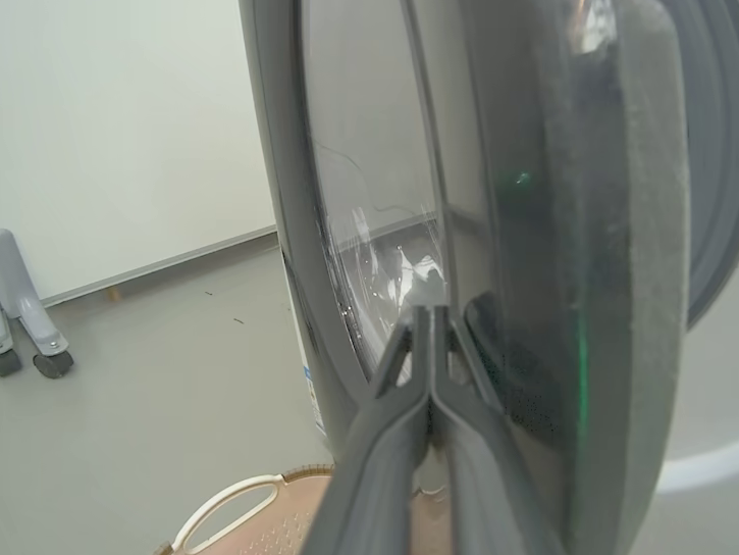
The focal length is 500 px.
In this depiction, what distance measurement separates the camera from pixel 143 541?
0.598 m

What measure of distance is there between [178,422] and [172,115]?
0.685 metres

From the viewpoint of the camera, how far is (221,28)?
1.152 meters

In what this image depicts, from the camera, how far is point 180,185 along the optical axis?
3.868ft

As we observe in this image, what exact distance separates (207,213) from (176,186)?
0.088m

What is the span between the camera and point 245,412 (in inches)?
31.35

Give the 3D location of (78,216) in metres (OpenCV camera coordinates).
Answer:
(-0.603, -0.124, 1.094)

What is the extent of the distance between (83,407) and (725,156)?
3.113 ft

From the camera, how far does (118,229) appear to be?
113.4 centimetres

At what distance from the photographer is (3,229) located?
3.394 ft

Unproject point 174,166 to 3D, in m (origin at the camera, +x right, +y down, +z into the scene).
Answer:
(-0.431, -0.243, 1.165)

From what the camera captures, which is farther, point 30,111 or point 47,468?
point 30,111

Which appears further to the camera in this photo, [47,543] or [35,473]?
[35,473]

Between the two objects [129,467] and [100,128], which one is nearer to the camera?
[129,467]

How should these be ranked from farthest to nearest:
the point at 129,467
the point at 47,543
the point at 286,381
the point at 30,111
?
the point at 30,111 → the point at 286,381 → the point at 129,467 → the point at 47,543

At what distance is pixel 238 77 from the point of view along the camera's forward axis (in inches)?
47.23

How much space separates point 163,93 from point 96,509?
0.842 m

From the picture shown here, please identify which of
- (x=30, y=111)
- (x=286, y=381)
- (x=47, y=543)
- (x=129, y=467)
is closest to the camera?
(x=47, y=543)

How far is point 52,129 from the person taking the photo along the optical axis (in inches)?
41.04

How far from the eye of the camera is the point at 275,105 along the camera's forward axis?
436 mm

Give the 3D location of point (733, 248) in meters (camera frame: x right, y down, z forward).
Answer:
(0.179, -0.015, 0.231)

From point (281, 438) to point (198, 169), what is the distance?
0.714 metres

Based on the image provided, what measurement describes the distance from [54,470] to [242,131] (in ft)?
2.667
